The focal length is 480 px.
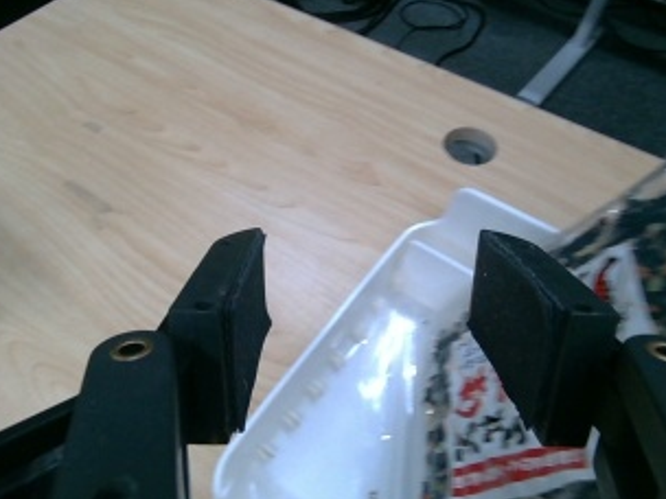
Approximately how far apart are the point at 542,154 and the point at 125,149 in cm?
38.9

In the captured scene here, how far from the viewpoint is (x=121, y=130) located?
0.462 metres

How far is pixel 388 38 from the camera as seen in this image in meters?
1.501

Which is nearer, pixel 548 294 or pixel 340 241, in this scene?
pixel 548 294

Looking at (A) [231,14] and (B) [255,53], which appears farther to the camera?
(A) [231,14]

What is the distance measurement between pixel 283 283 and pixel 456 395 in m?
0.160

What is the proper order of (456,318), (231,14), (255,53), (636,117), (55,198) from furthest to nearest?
1. (636,117)
2. (231,14)
3. (255,53)
4. (55,198)
5. (456,318)

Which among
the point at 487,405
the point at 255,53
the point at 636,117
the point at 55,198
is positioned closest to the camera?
the point at 487,405

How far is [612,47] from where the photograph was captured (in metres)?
1.461

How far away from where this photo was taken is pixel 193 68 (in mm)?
510

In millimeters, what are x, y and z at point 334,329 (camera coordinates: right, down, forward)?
(1, 50, 297)

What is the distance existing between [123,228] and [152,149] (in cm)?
9.0

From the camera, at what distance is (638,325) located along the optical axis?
18.1 cm

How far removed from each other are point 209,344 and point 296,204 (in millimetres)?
342

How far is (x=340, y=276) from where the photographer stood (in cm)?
37.3

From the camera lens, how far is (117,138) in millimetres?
457

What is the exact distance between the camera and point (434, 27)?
153.0cm

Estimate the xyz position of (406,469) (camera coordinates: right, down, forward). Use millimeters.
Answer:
(44, 133, 288)

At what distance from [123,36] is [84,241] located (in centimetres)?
28.4

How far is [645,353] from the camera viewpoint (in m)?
0.066

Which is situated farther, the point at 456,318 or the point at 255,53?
the point at 255,53

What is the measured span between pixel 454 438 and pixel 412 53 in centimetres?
142.1

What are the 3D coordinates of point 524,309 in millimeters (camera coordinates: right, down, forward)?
(32, 10, 81)
